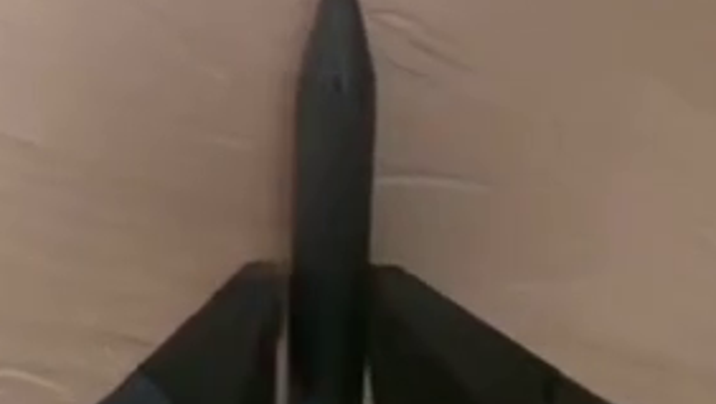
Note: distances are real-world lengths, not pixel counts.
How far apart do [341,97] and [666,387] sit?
0.194ft

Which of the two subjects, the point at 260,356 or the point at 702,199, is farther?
the point at 702,199

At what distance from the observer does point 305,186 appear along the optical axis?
0.095 meters

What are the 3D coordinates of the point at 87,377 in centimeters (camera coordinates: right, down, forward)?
(-3.3, 2.1, 9.8)

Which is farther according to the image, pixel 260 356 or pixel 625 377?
pixel 625 377

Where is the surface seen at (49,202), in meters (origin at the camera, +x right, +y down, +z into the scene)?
(-0.036, 0.000, 0.093)

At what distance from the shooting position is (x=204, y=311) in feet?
0.279

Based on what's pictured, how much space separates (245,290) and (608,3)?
0.055 m

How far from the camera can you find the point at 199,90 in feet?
0.309

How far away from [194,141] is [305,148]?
0.043 ft

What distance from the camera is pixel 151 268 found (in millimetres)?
97

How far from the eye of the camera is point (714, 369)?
0.116 m

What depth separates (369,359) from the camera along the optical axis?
0.095 meters

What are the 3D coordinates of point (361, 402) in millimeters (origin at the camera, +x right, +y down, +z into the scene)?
(0, 24, 101)

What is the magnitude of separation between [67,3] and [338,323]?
48 millimetres

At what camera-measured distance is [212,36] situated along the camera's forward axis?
0.093 meters

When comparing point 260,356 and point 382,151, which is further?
point 382,151

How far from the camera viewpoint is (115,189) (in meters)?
0.094

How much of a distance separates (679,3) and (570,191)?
0.085 ft

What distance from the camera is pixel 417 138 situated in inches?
3.98

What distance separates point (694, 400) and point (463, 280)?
1.43 inches
